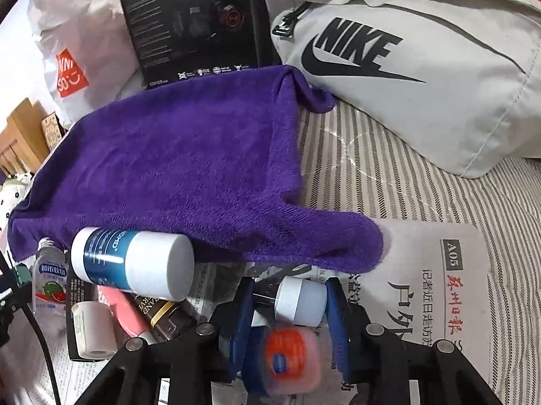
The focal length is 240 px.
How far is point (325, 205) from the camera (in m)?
0.162
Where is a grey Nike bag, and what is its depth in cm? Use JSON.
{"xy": [440, 64], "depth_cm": 11.7}
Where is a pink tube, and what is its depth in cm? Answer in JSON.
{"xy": [123, 309], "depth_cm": 11.3}
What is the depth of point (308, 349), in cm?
9.4
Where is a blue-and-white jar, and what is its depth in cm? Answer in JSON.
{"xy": [129, 262], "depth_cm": 9.7}
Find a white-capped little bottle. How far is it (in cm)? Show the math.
Location: (300, 303)
Opposite edges: (295, 325), (306, 279)
Apparent size = sqrt((306 - 295)**2 + (325 - 279)**2) = 47 px
Real size ~ 2.2 cm
Distance = focal length * real size / apparent size = 240 * 2.2 / 47 = 11.2 cm
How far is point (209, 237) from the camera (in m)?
0.115
